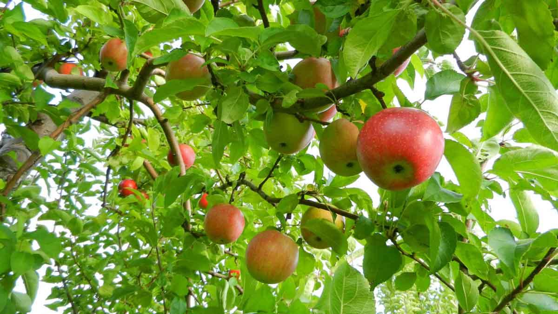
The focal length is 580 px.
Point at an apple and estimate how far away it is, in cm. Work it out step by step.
Pixel: (400, 147)
Edges: (360, 163), (441, 130)
Size in the image = √((441 - 360)² + (163 - 130)²) = 87 px
Real size ≈ 7.8 cm
Depth = focal length · real size / size in the image = 580 · 7.8 / 87 = 52.0 cm
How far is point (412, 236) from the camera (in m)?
0.602
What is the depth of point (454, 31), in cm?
45.1
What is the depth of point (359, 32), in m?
0.457
